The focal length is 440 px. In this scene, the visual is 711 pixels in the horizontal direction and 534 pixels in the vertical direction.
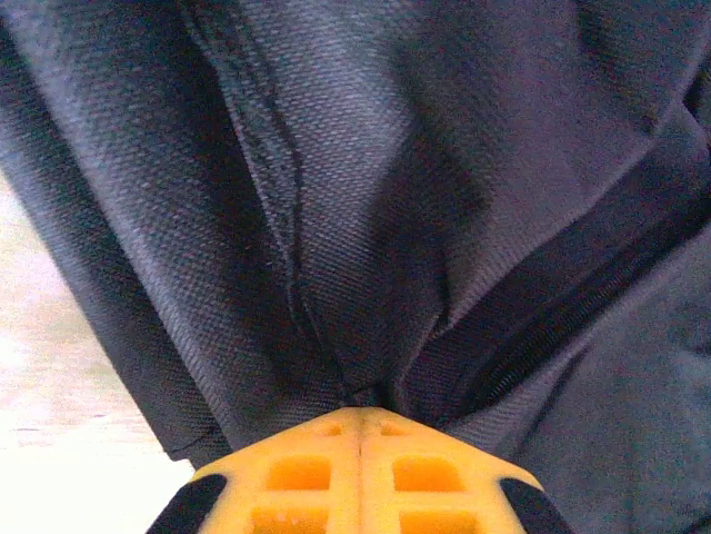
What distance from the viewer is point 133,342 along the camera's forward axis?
0.344ft

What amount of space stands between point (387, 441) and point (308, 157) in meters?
0.059

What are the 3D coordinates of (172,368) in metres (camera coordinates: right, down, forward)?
(-0.045, 0.025, 0.107)

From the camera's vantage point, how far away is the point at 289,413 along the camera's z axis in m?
0.107

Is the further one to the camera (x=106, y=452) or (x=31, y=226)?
(x=106, y=452)

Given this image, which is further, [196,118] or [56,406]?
[56,406]

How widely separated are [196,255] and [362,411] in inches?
1.86

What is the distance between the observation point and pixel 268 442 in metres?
0.074

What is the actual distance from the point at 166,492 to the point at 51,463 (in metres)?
0.038

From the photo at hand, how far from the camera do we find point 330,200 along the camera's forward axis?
0.097m

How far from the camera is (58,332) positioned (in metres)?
0.117

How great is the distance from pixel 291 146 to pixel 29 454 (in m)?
0.111

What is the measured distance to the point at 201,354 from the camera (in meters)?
0.096

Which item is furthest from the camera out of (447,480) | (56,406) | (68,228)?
(56,406)

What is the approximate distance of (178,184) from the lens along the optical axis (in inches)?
3.51

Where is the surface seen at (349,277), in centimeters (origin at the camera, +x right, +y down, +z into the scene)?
(-0.1, 0.3, 10.3)

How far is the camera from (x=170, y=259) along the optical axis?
0.295 feet

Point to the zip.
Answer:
(554, 324)
